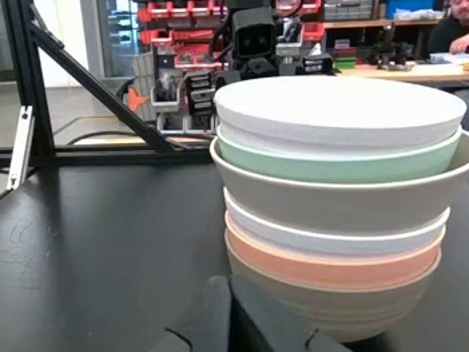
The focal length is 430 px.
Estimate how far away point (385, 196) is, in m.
0.225
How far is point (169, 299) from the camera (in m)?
0.391
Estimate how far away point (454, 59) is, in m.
2.515
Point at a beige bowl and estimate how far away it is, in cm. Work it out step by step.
Location: (349, 209)
Endpoints: (227, 189), (465, 183)
Span in the image = √((465 - 227)² + (189 - 183)²) = 238 px
Actual span ≈ 13.5 cm
Distance = focal length × actual span / span in the image = 430 × 13.5 / 238 = 24.4 cm
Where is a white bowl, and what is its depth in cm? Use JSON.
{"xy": [358, 103], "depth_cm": 29.1}
